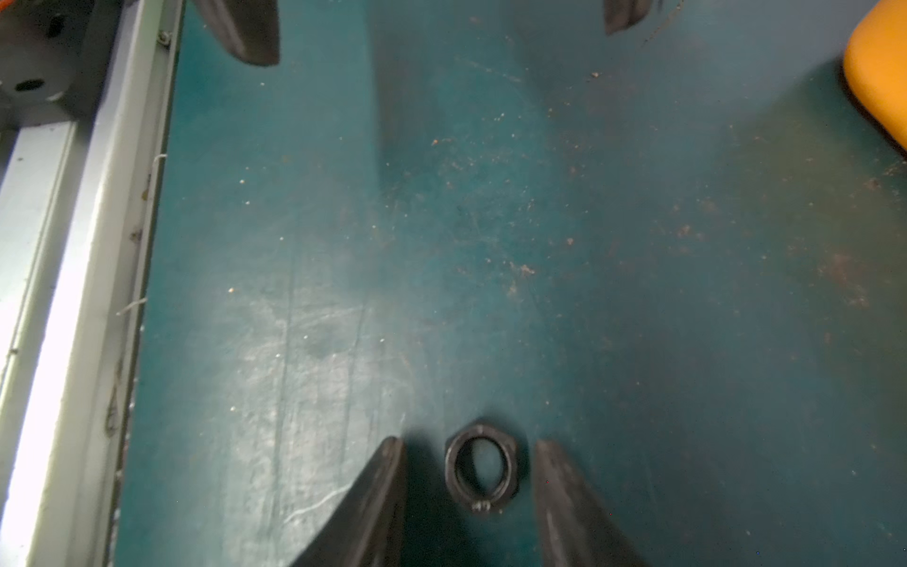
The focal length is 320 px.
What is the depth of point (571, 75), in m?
0.163
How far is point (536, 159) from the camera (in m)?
0.143
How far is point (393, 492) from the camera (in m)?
0.075
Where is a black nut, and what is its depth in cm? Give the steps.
Position in the image: (480, 502)
Edge pixels: (444, 467), (517, 467)
Apparent size = 517 - 444 = 73 px
Actual size ~ 2.2 cm
Distance from the camera = focal length * actual size / apparent size = 320 * 2.2 / 73 = 9.6 cm
